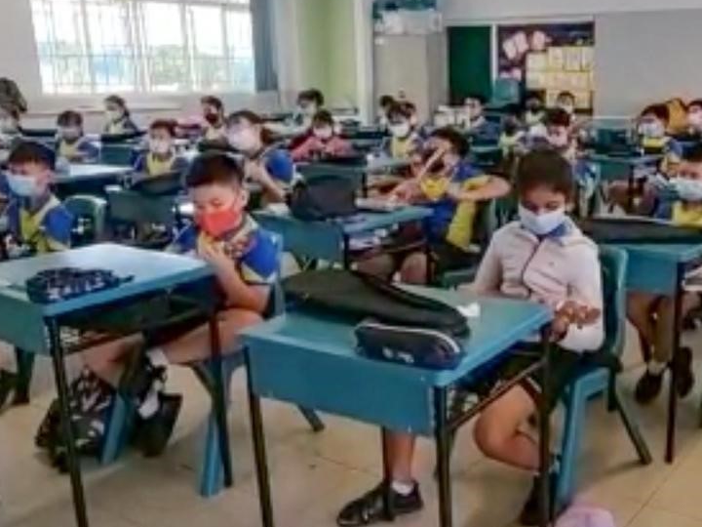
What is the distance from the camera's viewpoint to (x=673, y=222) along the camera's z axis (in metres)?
3.09

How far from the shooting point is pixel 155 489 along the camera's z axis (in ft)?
9.03

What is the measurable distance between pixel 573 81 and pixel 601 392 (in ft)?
26.2

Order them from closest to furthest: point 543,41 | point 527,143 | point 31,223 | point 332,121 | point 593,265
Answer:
point 593,265
point 31,223
point 527,143
point 332,121
point 543,41

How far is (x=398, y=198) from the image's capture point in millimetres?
4146

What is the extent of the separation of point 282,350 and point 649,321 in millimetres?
1824

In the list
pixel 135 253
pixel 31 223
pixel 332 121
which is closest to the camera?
pixel 135 253

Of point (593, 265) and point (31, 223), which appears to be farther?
point (31, 223)

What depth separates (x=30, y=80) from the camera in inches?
364

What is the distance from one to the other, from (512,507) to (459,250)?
1739 mm

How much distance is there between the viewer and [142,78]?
10.5 m

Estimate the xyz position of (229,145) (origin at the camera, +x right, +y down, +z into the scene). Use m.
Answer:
(-0.87, -0.89, 6.11)

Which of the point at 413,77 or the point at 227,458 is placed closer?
the point at 227,458

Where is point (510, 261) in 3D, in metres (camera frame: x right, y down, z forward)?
(0.50, -0.01, 2.37)

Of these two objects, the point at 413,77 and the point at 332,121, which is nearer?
the point at 332,121

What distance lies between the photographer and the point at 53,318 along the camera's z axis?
2.24 metres

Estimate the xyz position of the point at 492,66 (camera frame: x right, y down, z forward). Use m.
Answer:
(1.98, -2.74, 10.60)

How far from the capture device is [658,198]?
3883 mm

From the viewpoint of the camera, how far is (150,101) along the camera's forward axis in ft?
34.3

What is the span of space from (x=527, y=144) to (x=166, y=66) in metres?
6.34

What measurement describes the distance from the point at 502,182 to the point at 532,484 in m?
2.01

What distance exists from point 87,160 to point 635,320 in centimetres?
530

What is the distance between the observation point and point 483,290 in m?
2.42
